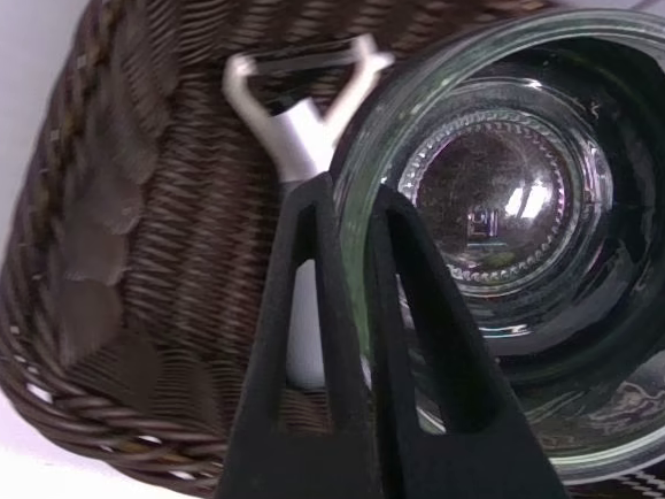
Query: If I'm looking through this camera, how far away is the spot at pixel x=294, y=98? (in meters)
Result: 0.335m.
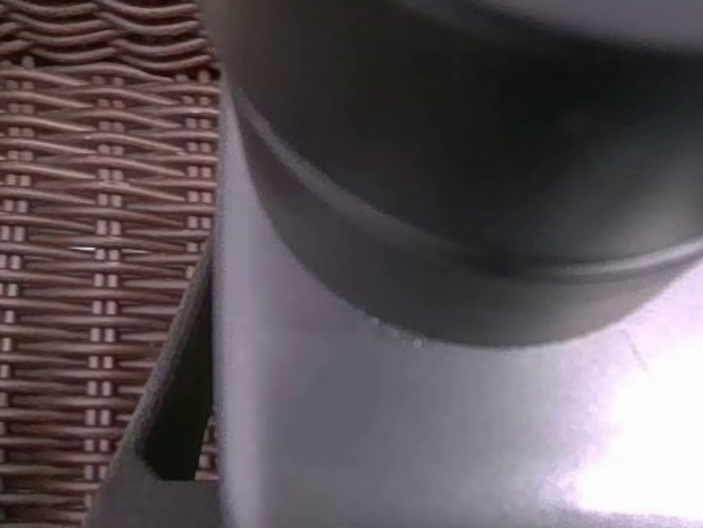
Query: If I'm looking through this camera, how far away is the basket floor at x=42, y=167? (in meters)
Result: 0.192m.
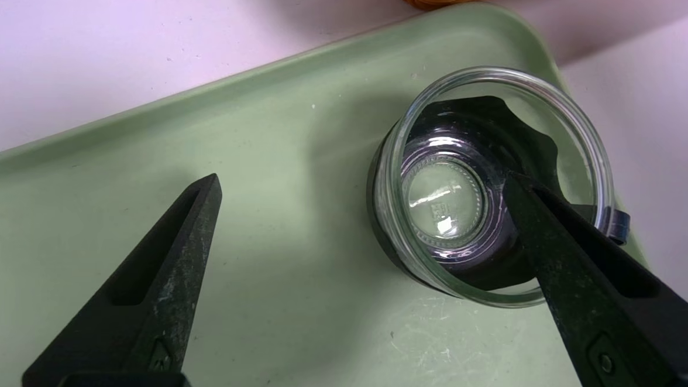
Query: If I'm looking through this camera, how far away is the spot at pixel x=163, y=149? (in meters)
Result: 0.149m.
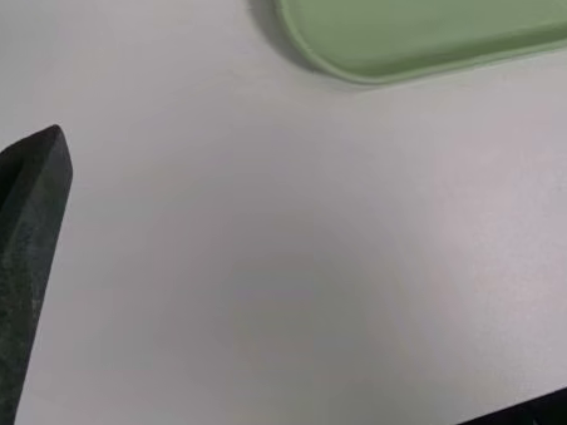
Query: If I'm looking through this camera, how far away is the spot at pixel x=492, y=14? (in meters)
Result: 0.300m.
